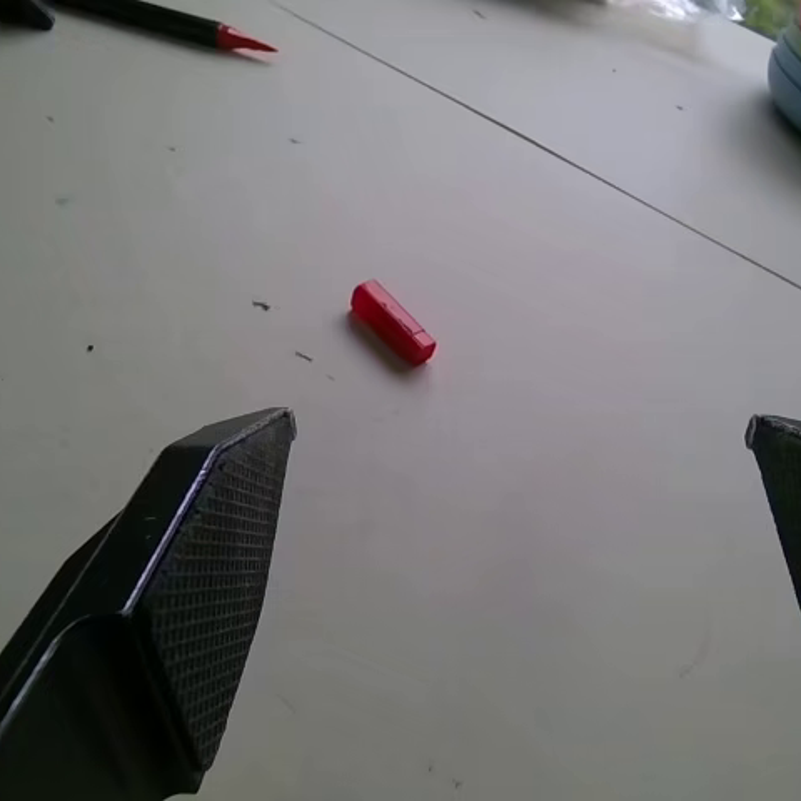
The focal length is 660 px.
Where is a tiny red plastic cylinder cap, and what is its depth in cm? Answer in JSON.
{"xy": [374, 307], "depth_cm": 21.2}
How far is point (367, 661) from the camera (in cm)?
13.8
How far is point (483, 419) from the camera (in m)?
0.203
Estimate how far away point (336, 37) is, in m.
0.349
